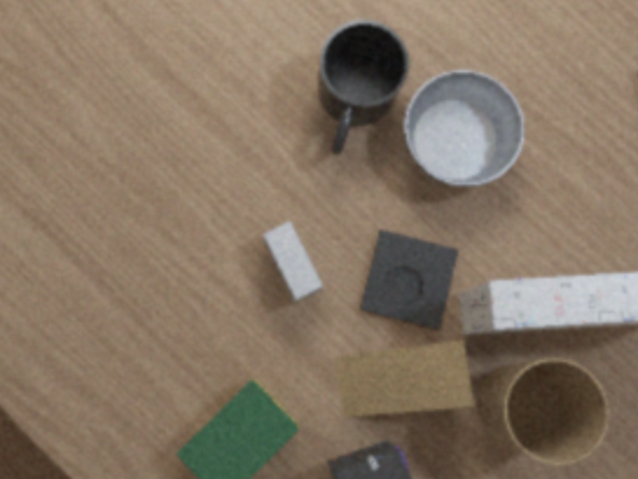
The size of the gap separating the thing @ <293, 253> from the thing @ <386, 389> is 56 millimeters.
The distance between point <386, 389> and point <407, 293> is 87 millimeters.
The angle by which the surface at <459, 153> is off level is 0°.
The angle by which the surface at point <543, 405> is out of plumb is 90°.
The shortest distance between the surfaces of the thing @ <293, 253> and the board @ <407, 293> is 37 millimeters.
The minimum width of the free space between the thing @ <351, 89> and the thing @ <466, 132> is 12 millimeters.
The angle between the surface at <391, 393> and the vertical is 54°.
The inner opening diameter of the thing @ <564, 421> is 73 millimeters.
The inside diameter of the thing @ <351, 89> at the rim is 68 millimeters.
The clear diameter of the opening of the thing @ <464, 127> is 97 millimeters.
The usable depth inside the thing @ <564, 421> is 89 millimeters.
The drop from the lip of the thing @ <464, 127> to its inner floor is 38 millimeters.
